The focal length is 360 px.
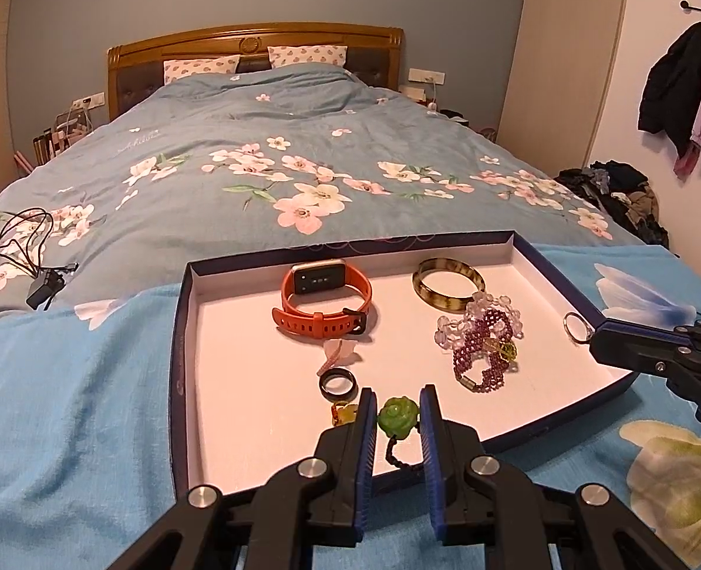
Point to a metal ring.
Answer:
[575, 327]

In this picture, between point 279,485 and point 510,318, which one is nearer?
point 279,485

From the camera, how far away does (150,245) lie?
1.391ft

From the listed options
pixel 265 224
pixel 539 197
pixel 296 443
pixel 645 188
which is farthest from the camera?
pixel 645 188

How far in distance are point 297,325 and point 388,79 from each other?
7.051ft

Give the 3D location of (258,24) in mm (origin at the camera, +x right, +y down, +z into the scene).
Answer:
(-581, -1490, 1640)

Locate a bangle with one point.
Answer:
(449, 284)

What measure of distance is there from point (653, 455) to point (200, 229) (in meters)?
0.53

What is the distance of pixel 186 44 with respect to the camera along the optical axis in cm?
156.6

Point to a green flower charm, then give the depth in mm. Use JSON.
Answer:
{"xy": [398, 416], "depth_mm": 119}

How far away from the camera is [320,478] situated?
7.4 cm

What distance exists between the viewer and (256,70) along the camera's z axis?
5.623 feet

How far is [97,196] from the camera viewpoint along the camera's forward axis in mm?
664

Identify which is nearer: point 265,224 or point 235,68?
point 265,224

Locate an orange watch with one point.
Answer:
(326,303)

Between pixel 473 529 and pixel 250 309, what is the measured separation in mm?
226

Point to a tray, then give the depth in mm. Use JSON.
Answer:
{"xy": [228, 397], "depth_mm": 200}

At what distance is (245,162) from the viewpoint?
63.8 cm

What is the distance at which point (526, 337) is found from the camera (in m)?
0.25

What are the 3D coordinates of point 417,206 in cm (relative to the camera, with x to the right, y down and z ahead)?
(11.1, -13.2, 59.1)

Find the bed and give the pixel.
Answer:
[286,121]

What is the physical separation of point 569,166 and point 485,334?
2060mm

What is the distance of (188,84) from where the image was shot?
149.4 centimetres
